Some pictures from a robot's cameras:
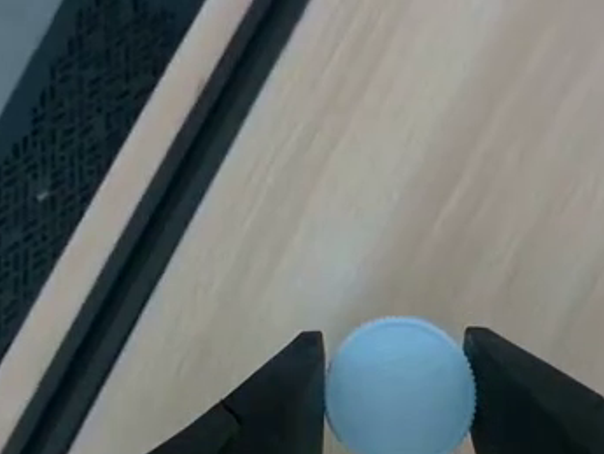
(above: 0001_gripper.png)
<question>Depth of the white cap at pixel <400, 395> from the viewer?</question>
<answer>0.096 m.</answer>
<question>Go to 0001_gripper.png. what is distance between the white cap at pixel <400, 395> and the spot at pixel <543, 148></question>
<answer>0.098 m.</answer>
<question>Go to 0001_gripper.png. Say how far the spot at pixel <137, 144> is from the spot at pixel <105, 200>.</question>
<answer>0.024 m.</answer>
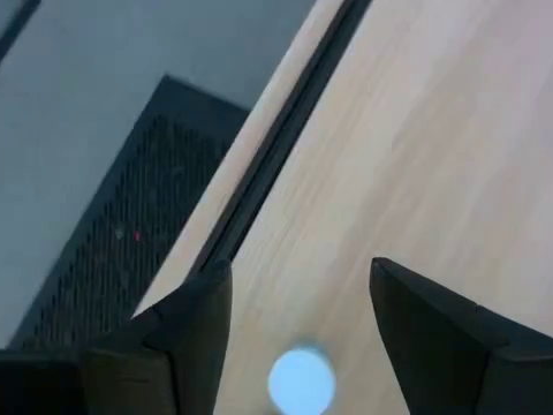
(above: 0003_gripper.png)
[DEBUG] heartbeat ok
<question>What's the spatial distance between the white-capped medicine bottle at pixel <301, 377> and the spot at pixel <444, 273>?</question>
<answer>0.105 m.</answer>
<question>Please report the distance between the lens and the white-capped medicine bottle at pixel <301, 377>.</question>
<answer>0.157 m.</answer>
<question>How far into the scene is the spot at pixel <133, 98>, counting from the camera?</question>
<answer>1.233 m.</answer>
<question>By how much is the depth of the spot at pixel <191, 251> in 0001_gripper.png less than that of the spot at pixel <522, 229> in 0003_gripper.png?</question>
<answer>0.042 m.</answer>
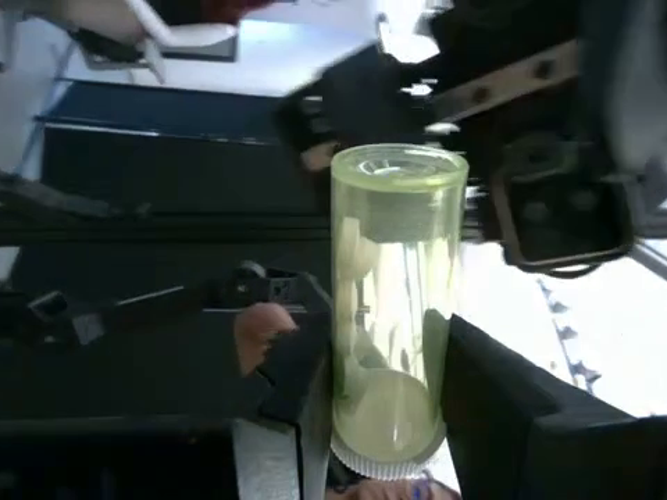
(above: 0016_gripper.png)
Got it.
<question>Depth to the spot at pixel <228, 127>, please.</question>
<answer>2.815 m.</answer>
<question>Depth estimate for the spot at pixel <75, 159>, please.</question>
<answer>2.449 m.</answer>
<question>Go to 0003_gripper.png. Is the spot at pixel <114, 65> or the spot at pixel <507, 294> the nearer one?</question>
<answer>The spot at pixel <507, 294>.</answer>
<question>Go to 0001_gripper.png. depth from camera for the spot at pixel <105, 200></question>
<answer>0.215 m.</answer>
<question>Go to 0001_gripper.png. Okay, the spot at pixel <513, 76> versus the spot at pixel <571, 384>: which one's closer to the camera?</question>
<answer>The spot at pixel <571, 384>.</answer>
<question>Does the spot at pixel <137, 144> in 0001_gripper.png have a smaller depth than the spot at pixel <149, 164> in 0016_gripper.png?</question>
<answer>Yes.</answer>
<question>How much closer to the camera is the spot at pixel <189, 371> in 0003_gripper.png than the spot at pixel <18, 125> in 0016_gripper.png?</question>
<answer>2.262 m.</answer>
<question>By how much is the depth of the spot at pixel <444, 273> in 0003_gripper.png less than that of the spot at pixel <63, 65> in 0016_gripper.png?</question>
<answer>2.634 m.</answer>
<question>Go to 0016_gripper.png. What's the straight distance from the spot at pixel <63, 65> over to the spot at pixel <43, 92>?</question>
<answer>0.356 m.</answer>
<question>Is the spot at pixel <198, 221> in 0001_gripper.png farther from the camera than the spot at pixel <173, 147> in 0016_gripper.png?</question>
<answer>No.</answer>
